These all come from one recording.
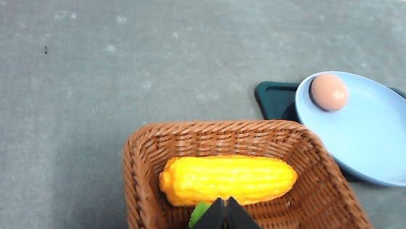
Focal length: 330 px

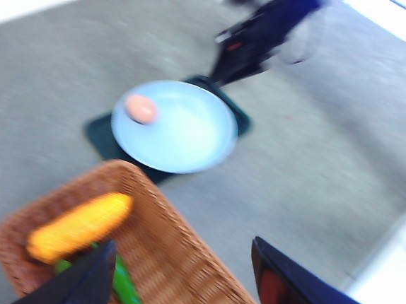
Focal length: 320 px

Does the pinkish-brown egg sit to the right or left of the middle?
left
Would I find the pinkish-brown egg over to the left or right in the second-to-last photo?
right
